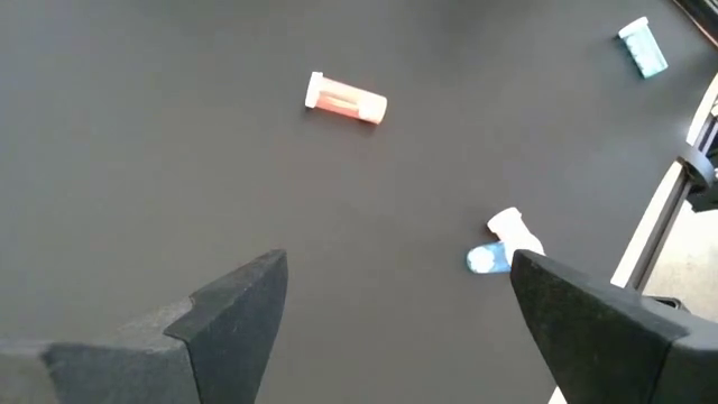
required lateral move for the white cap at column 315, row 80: left
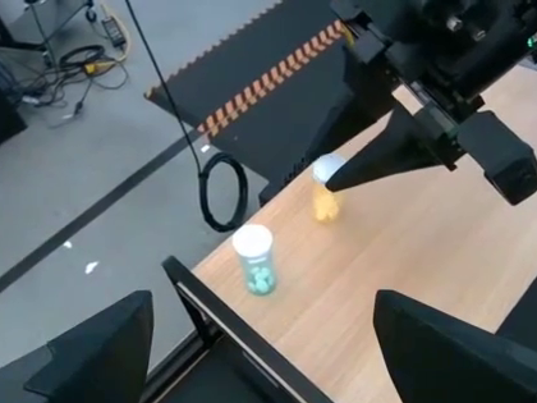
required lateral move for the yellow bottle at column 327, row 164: right
